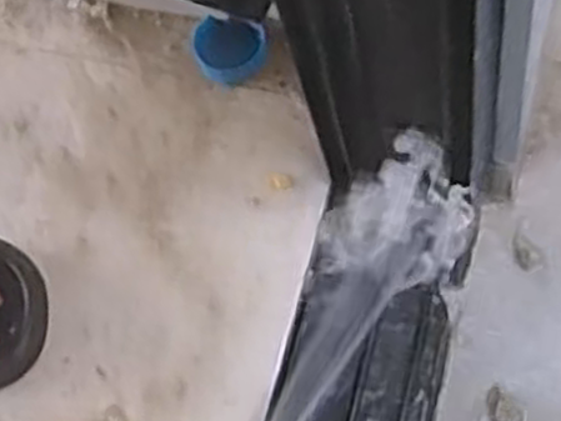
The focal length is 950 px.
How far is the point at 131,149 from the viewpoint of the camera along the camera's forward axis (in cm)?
75.2

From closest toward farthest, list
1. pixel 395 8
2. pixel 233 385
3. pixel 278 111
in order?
pixel 395 8
pixel 233 385
pixel 278 111

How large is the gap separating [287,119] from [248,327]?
0.168 metres

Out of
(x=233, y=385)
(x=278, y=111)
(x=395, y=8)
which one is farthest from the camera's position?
(x=278, y=111)

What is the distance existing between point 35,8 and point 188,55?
5.57 inches

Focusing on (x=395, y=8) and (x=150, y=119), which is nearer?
(x=395, y=8)

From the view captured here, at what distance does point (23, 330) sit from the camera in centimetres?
68.2

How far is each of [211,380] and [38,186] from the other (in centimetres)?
21.6

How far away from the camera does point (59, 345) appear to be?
2.275 feet

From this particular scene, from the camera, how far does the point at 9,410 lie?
0.687 m

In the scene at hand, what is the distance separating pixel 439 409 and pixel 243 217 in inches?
7.93

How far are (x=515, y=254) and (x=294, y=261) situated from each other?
17.2 cm

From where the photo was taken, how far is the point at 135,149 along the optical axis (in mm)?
751

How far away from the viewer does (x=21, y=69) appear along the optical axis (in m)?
0.799

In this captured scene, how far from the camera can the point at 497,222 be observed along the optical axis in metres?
0.729

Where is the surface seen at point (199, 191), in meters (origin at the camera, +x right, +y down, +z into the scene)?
(-0.061, -0.014, 0.726)

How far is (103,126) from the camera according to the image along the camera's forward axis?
0.765 meters

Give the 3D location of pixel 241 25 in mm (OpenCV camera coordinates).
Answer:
(-30, -145, 755)

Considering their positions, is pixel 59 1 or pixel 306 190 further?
pixel 59 1

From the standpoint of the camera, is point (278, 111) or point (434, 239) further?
point (278, 111)

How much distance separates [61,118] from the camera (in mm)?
776

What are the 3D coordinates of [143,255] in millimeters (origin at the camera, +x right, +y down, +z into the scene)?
(-102, 33, 713)

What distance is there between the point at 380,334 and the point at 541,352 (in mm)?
121
